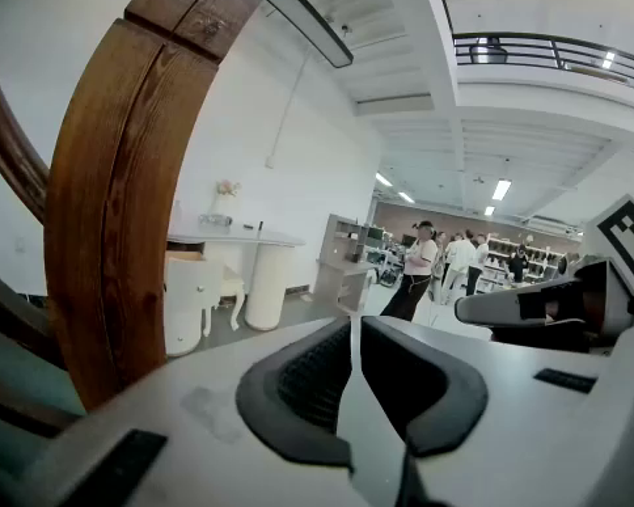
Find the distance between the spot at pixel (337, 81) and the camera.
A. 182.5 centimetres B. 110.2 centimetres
A.
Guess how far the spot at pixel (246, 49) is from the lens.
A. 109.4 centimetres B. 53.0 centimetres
A.
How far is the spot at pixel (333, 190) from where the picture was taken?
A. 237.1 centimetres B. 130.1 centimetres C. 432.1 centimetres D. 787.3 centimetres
A.
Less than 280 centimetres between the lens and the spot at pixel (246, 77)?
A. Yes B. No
A.
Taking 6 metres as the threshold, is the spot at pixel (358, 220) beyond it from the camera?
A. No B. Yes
A.
